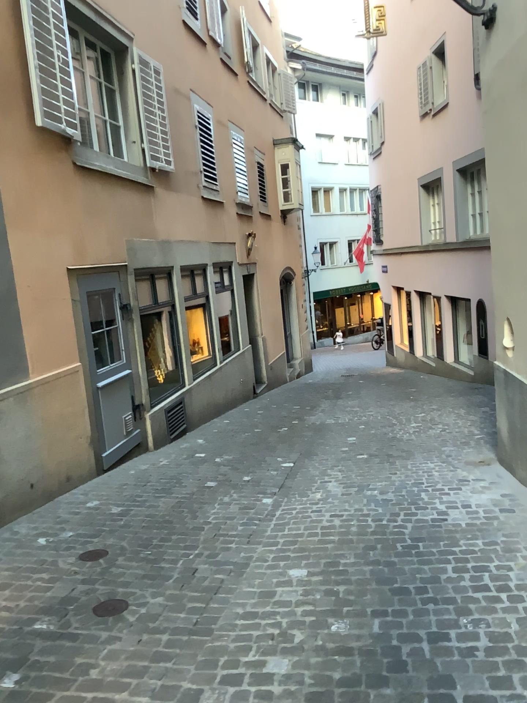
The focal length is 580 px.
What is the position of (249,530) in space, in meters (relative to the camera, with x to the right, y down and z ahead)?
(-0.08, 1.26, 3.95)

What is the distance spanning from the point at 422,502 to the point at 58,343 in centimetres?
318

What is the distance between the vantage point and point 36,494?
4.60 m

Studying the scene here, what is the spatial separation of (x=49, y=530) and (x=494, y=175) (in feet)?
13.7

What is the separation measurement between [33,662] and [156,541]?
1.37 meters

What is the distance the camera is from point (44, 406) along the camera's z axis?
475 centimetres

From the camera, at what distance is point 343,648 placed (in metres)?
2.42

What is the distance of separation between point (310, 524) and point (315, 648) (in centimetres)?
152

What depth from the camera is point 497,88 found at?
162 inches

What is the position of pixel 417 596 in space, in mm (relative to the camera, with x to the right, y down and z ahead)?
(741, 1205, 2785)

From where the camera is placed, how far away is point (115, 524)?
4.18 metres

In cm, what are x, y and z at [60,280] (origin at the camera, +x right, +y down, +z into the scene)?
(-171, -54, 493)

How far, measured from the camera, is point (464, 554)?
3.20m

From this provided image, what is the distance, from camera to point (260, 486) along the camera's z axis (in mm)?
4969

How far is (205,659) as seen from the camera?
244cm

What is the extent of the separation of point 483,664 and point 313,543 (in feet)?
4.86

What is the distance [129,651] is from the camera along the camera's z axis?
255 cm
